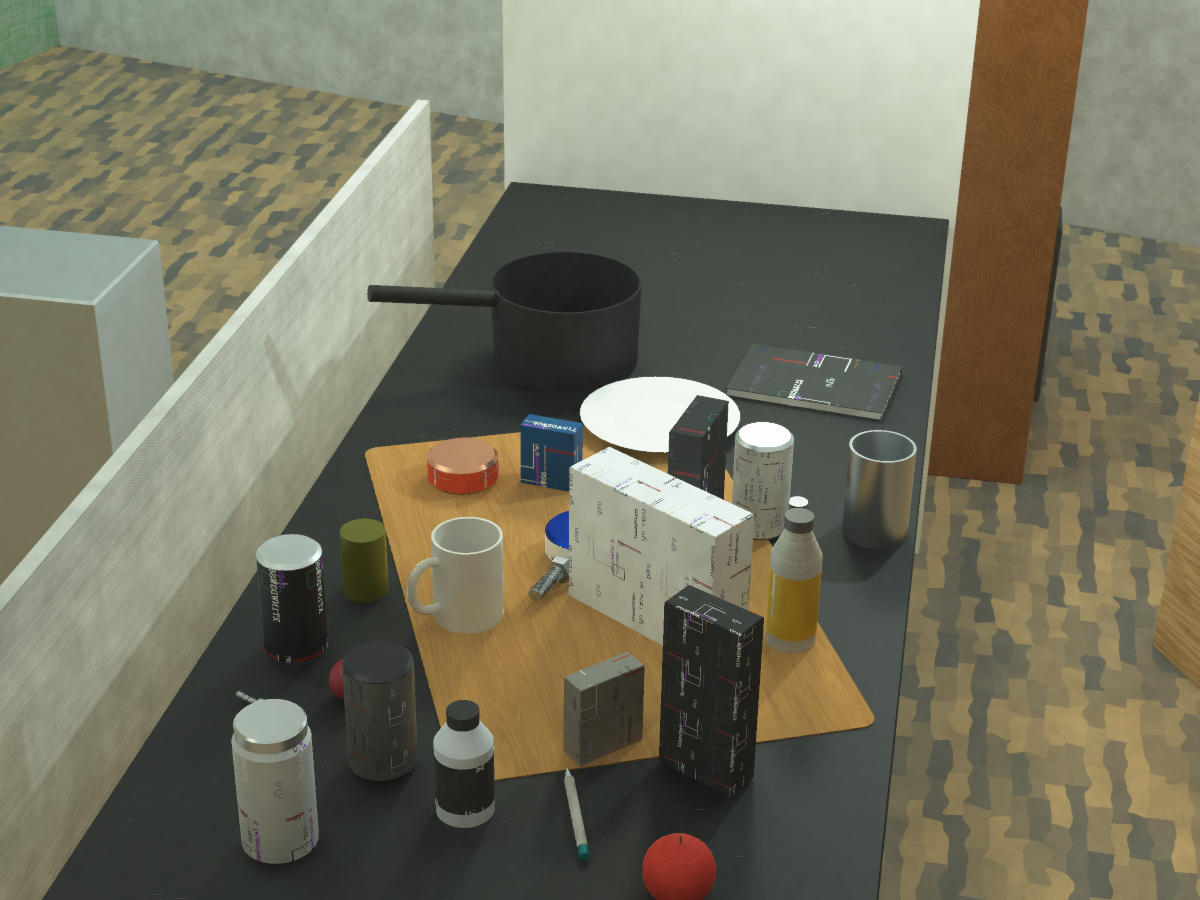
How far is it from the book at (x=815, y=381) over to the spot at (x=641, y=568)? 0.62 meters
Judge whether the mug at (x=878, y=489) lies more than 1 meter away from the camera. Yes
Give the depth of the book at (x=815, y=381) relative to the camera. 2.53 meters
Can you tell if the box at (x=603, y=708) is more than 0.8 meters away from the camera? Yes
From where this photo was taken, how far away is the can at (x=462, y=466)? 2.28 meters
Which of the two, the spot at (x=1122, y=254) or the spot at (x=506, y=17), is further from the camera? The spot at (x=1122, y=254)
Any idea how far the can at (x=462, y=466) is from the mug at (x=878, y=489)? 0.49 meters
Which has the larger depth value, the spot at (x=351, y=441) or the spot at (x=751, y=521)? The spot at (x=351, y=441)
